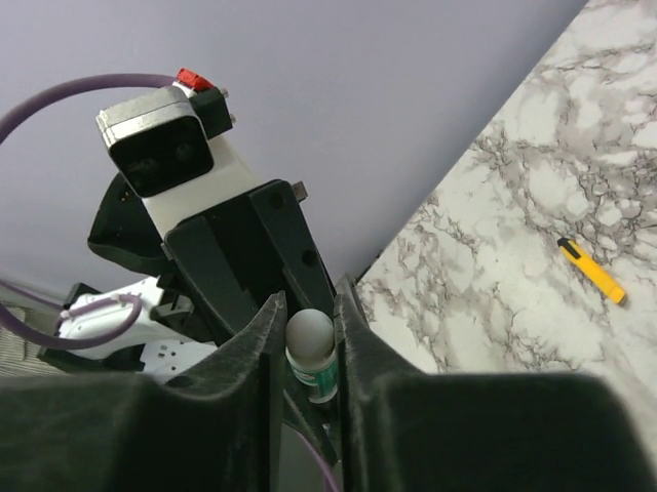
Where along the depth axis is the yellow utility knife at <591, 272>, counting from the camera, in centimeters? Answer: 41.2 centimeters
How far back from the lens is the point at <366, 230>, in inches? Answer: 31.4 inches
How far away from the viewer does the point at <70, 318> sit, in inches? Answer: 17.3 inches
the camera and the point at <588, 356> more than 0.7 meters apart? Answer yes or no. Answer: no
